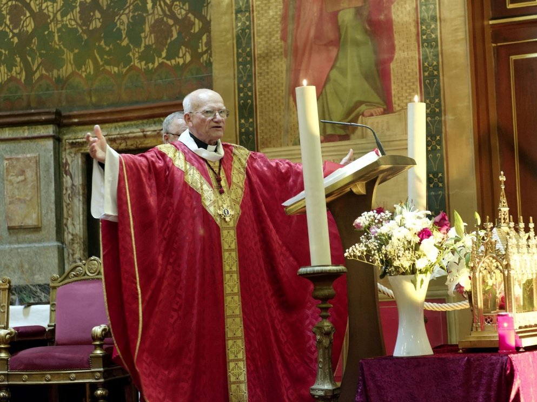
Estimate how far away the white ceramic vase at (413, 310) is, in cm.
273.2
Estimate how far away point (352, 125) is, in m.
3.078
